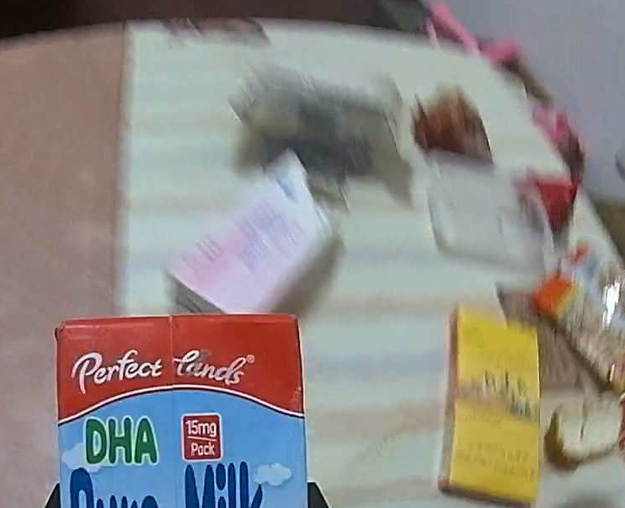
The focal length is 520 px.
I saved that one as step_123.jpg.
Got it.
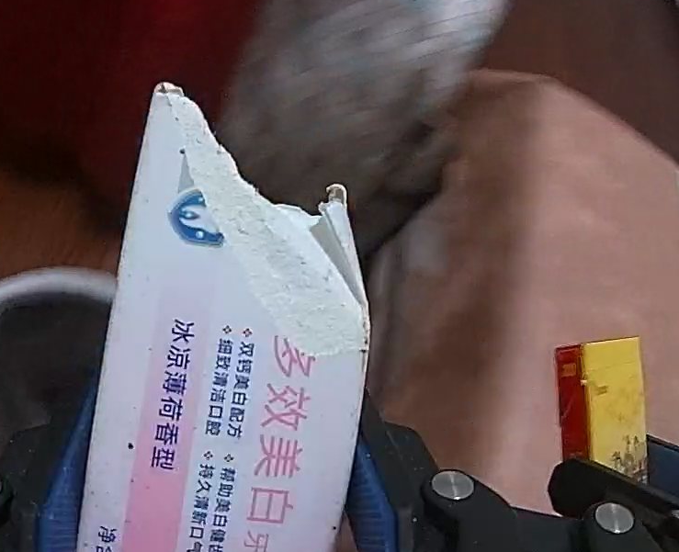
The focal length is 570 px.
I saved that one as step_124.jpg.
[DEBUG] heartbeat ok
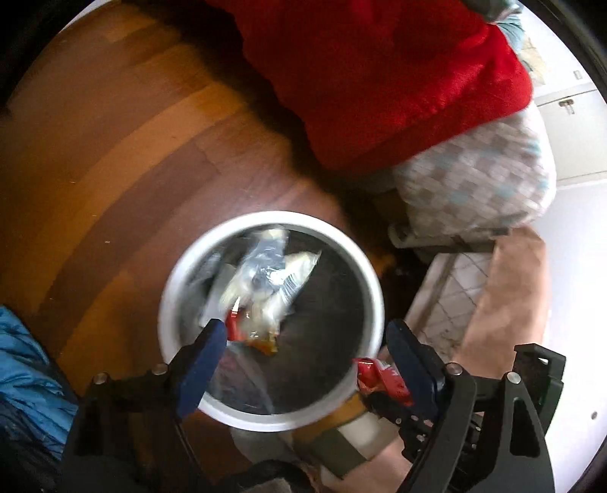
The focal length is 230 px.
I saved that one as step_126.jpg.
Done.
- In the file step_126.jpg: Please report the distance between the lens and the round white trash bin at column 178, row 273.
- About 19 cm
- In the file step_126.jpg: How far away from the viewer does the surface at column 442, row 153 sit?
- About 33 cm
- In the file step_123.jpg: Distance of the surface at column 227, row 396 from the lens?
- About 9 cm
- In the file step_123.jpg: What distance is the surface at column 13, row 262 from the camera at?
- About 26 cm
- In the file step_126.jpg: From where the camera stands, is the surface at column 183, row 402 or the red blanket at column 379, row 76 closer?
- The surface at column 183, row 402
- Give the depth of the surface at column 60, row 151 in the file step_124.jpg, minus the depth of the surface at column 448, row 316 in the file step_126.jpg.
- 42 cm
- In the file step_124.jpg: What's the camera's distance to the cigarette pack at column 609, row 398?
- About 17 cm
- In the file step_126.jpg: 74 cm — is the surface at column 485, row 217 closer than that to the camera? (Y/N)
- Y
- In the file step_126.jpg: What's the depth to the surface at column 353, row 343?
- About 29 cm
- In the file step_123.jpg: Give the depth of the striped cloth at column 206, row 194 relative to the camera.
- About 32 cm
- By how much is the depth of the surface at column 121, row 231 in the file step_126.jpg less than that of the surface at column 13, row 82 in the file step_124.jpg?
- 24 cm
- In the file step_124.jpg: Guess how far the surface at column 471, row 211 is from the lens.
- About 51 cm
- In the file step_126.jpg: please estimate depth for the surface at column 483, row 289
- About 34 cm
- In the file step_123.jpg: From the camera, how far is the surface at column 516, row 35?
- About 120 cm
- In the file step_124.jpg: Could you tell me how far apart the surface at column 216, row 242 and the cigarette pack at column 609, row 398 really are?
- About 15 cm
